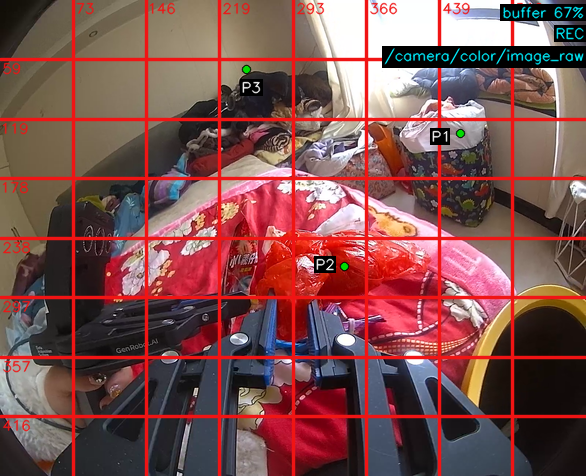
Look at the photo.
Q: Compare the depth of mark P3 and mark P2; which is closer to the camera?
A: mark P2
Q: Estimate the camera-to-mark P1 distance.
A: 0.701 meters
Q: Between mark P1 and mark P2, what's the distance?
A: 1.035 meters
